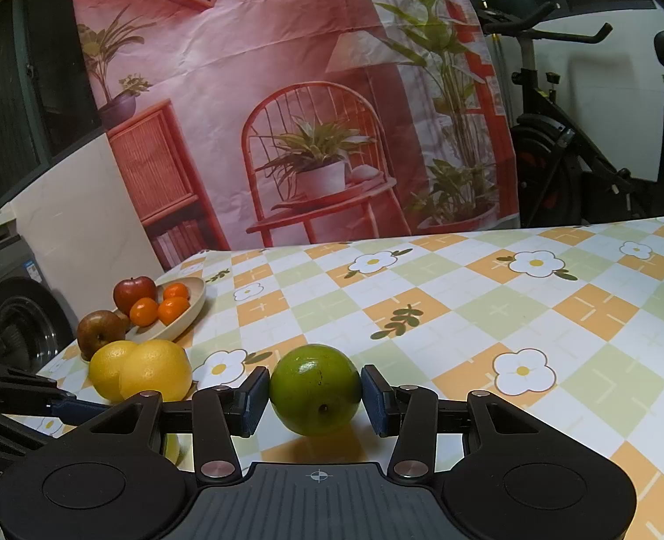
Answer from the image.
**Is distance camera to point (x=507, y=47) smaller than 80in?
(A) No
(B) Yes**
B

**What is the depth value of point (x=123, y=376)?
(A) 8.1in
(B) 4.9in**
A

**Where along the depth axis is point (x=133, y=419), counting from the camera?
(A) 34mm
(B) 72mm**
B

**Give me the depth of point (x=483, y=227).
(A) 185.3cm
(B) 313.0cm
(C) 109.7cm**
C

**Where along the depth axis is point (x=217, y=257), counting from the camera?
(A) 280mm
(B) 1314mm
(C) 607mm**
C

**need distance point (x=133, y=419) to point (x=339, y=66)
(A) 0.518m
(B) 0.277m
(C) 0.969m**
C

